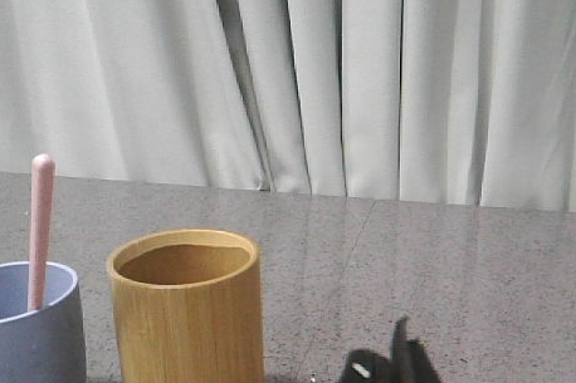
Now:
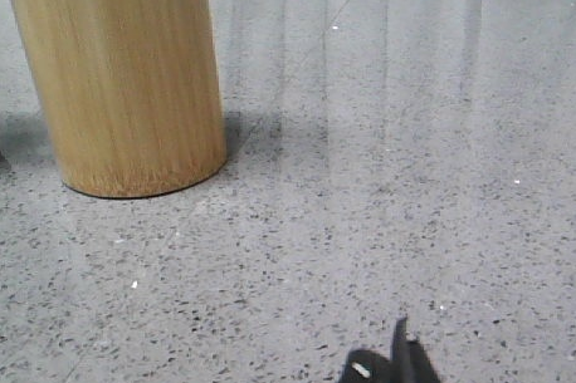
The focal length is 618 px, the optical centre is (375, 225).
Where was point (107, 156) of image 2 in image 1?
out of view
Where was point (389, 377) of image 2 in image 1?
on the gripper
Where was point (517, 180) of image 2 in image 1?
out of view
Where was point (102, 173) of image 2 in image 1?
out of view
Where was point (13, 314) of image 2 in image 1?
out of view
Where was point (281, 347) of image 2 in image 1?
out of view
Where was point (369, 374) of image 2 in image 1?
on the gripper
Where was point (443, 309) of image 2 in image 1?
out of view
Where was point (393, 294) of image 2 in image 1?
out of view
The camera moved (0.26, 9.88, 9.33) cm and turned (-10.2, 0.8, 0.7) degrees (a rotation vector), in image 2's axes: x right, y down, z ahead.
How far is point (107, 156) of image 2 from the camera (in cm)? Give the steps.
Match in image 1: out of view, so can't triangulate
Depth by eye: about 27.3 cm
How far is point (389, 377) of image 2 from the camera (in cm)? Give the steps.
Match in image 1: it moves with the camera, so can't triangulate
Depth by eye: about 9.9 cm
